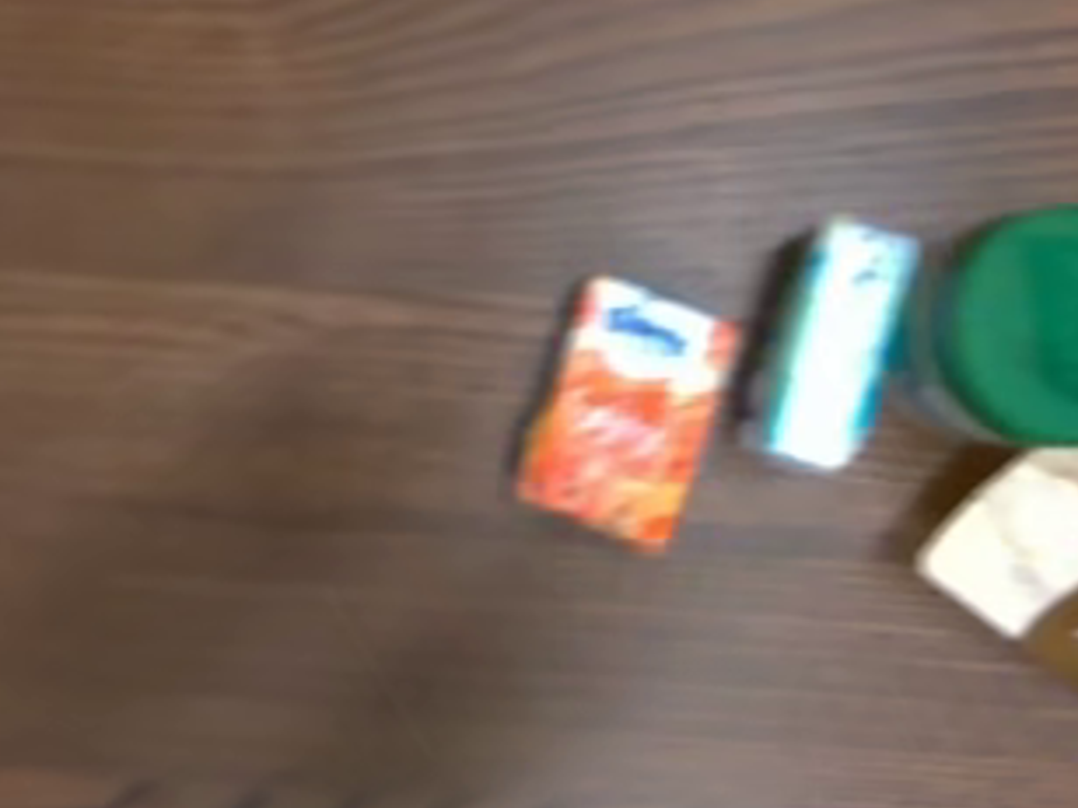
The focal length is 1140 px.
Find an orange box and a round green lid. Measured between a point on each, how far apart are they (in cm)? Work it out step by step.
Orange box: at (617, 435), depth: about 35.2 cm
Round green lid: at (1062, 306), depth: about 30.2 cm
Gap in the image plane: about 12.3 cm
Depth gap = 35.2 - 30.2 = 5.0 cm
Total distance = sqrt(gap in the image plane^2 + depth gap^2) = sqrt(12.3^2 + 5.0^2) = 13.3 cm
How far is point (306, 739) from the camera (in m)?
0.37
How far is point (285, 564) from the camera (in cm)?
37.4
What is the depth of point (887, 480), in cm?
38.0
